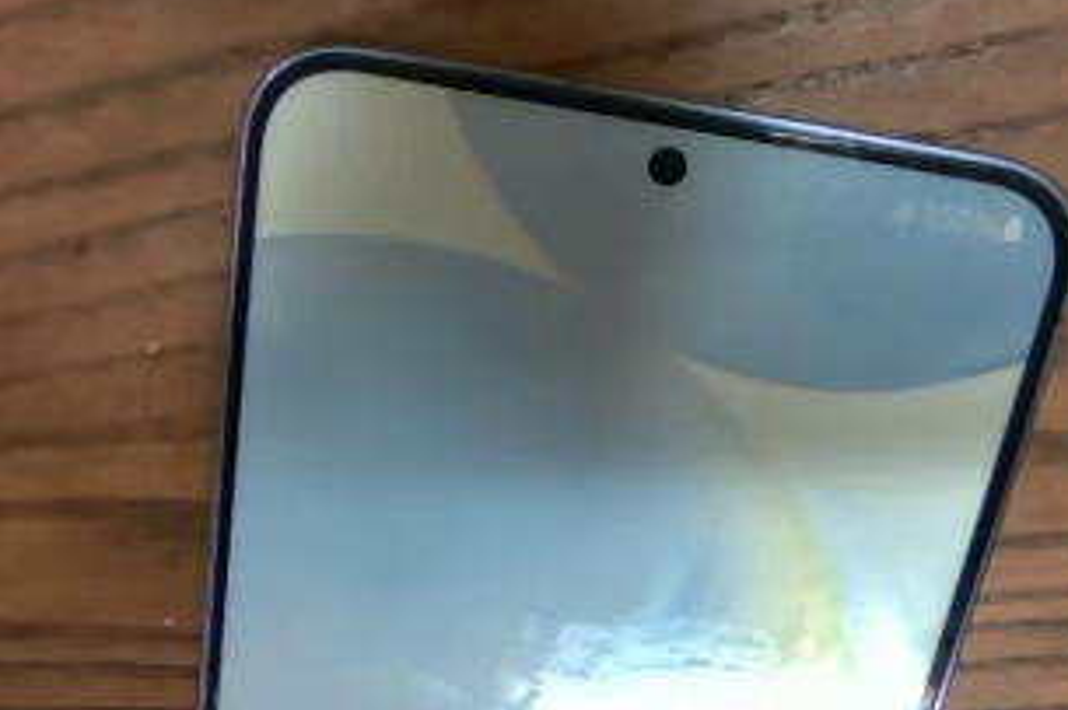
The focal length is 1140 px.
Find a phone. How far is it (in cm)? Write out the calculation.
Pixel: (646, 327)
Opposite edges: (215, 558), (966, 614)
Size in pixels = √((966 - 215)² + (614 - 558)²) = 753 px
True size ≈ 8.0 cm
Depth = focal length · true size / size in pixels = 1140 · 8.0 / 753 = 12.1 cm
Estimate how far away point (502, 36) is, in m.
0.104
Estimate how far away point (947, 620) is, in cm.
12.1
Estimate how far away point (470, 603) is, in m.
0.122
